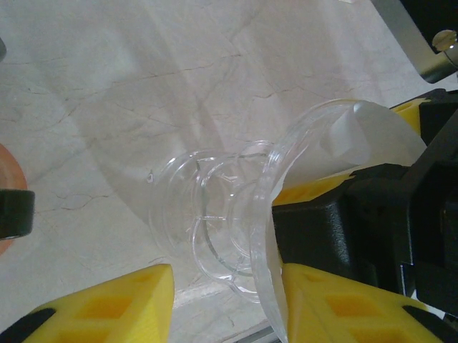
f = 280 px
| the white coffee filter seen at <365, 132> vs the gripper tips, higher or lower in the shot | higher |
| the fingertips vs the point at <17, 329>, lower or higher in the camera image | higher |
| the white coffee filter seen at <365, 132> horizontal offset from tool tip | 7.3 centimeters to the right |
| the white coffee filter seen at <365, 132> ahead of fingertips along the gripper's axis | 7.3 centimeters |
